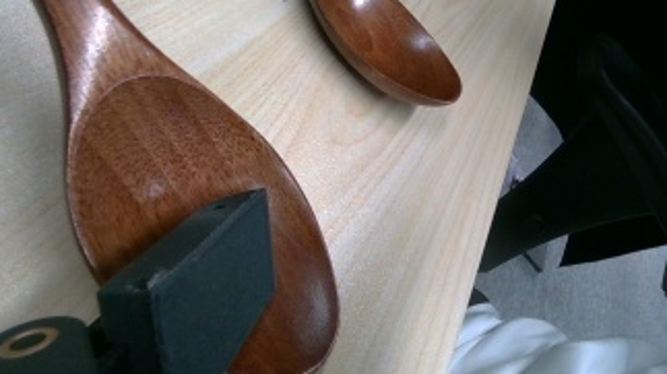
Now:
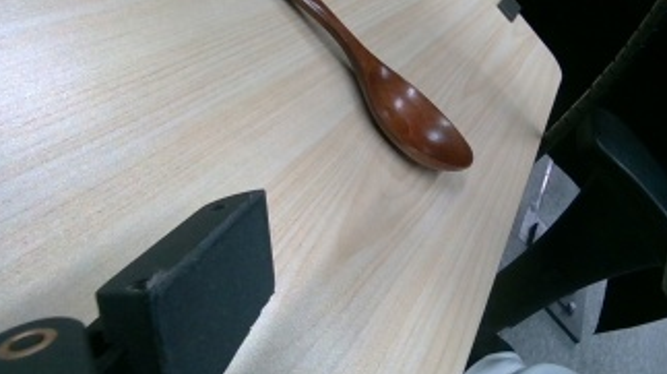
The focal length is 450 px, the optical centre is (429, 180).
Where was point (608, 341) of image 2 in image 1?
[568, 270]
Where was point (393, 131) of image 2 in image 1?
[349, 45]
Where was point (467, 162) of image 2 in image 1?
[453, 93]
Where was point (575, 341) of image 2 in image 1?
[538, 270]
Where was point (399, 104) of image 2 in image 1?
[358, 7]
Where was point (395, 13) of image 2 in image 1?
out of view
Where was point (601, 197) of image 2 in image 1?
[596, 137]
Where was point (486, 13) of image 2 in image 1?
out of view
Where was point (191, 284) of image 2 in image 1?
on the gripper
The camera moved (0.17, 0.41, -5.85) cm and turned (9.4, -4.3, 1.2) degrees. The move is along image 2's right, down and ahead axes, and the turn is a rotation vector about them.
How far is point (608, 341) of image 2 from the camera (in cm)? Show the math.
Match in image 1: (568, 270)
Lens distortion: small
Corrected for the turn = (568, 270) rotated by (-9.4, 4.3, -1.2) degrees = (617, 350)
Shift in x = 617 - 608 = 9 px, too small to triangulate
Depth by eye ≈ 137.5 cm
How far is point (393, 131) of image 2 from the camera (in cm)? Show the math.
Match in image 1: (349, 45)
Lens distortion: small
Corrected for the turn = (349, 45) rotated by (-9.4, 4.3, -1.2) degrees = (384, 125)
Shift in x = 384 - 393 = -9 px, too small to triangulate
Depth by eye ≈ 20.6 cm
